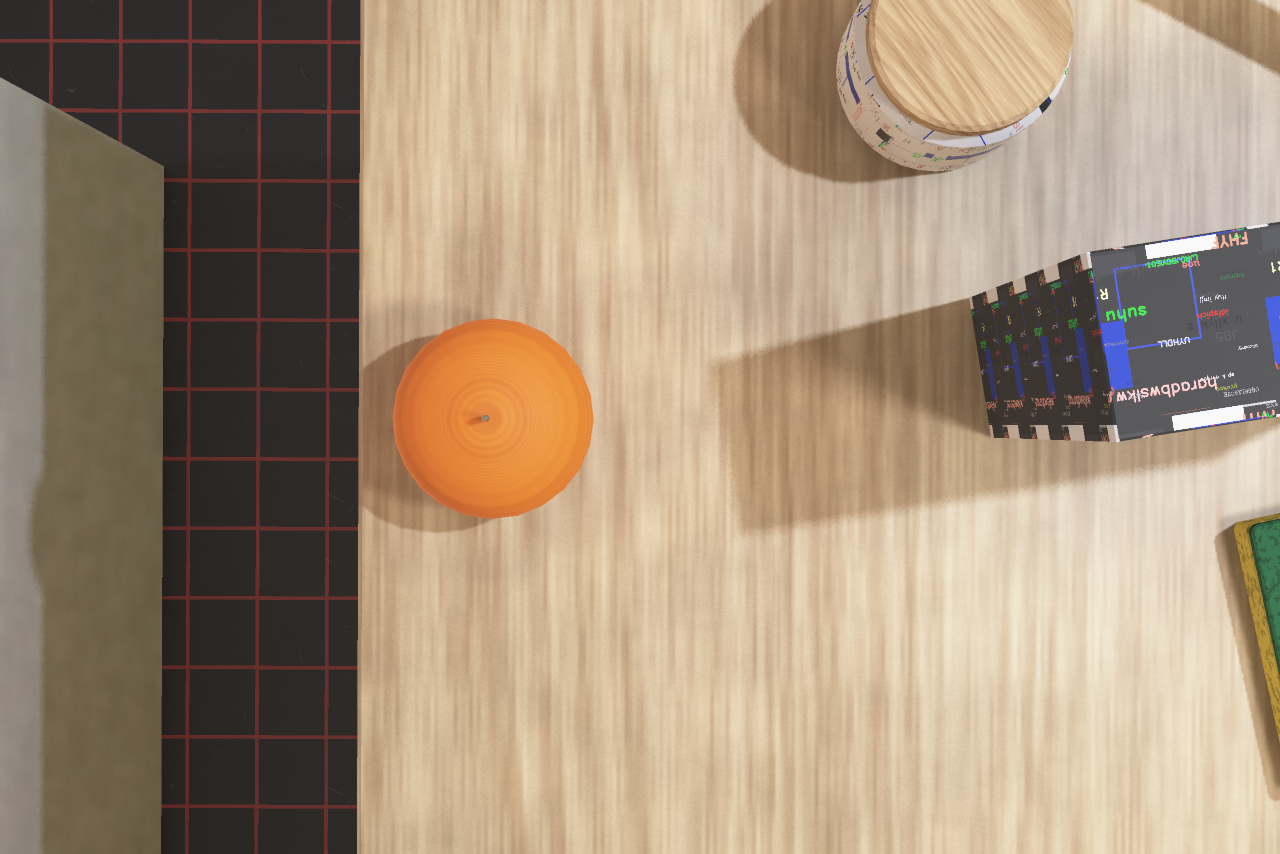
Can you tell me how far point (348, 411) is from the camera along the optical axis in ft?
5.144

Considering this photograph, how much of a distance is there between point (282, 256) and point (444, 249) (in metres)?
0.760

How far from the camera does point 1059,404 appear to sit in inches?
27.20

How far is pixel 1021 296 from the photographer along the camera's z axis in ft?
2.385

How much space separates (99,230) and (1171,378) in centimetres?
95.1

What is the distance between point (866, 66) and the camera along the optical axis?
757 mm

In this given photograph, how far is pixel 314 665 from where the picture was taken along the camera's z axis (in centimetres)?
156.8

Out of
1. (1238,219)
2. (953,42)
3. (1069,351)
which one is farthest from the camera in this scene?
(1238,219)

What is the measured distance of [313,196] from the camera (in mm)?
1568

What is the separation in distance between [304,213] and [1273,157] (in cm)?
91.0

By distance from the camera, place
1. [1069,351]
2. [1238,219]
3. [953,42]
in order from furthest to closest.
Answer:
1. [1238,219]
2. [953,42]
3. [1069,351]

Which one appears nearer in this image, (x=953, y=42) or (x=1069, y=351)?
(x=1069, y=351)

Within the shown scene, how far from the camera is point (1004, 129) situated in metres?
0.757

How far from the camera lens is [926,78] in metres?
0.740

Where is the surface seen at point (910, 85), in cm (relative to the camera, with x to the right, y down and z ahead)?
(10.2, -12.9, 74.0)

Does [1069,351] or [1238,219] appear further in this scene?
[1238,219]

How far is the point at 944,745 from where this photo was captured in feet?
2.748

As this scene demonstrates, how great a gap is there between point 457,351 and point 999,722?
28.2 centimetres

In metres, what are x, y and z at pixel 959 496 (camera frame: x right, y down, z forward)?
(0.137, 0.030, 0.837)

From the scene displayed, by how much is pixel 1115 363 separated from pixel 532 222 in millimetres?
303

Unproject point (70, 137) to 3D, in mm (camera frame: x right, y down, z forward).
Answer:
(-382, -194, 1311)

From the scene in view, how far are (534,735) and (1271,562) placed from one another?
1.041 feet
